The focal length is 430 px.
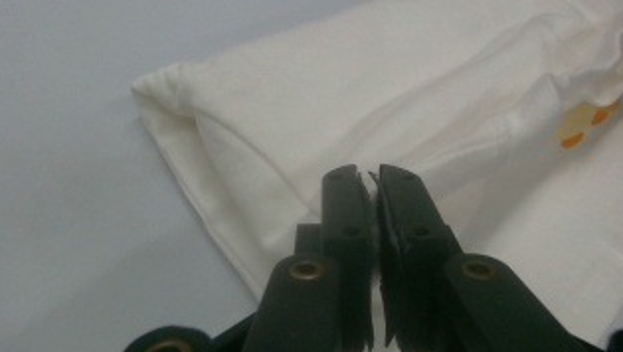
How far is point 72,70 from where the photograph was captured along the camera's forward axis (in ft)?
0.656

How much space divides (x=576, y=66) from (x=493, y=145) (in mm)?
76

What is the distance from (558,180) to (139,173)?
0.622 feet

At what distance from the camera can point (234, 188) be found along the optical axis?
0.153m

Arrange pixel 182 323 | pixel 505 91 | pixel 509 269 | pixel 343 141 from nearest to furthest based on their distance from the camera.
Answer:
1. pixel 509 269
2. pixel 182 323
3. pixel 343 141
4. pixel 505 91

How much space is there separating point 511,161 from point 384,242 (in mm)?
118

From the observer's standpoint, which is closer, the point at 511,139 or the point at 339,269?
the point at 339,269

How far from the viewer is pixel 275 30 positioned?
240mm

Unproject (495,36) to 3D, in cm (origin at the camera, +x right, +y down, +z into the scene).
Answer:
(9.4, -7.2, 21.6)

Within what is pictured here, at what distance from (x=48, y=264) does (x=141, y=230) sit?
0.031 m

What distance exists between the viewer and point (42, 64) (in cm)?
19.9

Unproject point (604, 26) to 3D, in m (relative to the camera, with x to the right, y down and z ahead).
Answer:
(0.157, -0.080, 0.224)

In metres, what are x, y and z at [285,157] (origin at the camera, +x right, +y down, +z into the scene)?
(-0.009, -0.007, 0.155)

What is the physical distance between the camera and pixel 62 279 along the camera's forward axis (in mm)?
144

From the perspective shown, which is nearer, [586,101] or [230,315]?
[230,315]

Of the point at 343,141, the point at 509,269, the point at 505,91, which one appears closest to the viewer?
the point at 509,269

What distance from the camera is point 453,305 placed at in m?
0.066

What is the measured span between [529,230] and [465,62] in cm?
8.3

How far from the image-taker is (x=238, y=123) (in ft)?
0.533

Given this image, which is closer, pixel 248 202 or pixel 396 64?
pixel 248 202

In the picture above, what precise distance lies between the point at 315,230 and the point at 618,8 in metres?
0.242

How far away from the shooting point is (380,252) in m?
0.091

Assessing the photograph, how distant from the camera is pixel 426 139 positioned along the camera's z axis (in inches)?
6.70
